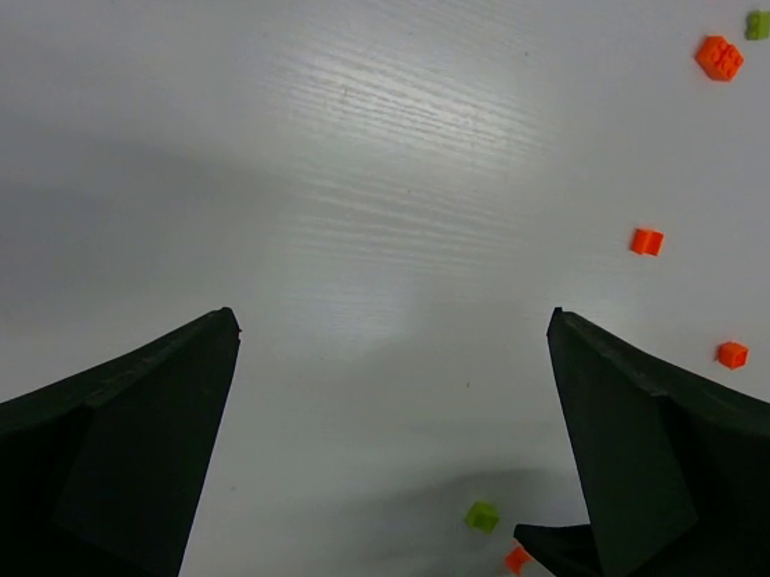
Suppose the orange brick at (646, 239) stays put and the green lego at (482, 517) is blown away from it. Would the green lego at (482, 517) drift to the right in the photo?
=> no
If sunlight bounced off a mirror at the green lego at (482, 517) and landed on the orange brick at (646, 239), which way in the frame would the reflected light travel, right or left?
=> right
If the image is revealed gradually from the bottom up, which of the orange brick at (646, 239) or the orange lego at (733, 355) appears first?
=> the orange lego
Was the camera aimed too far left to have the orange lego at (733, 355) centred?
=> yes
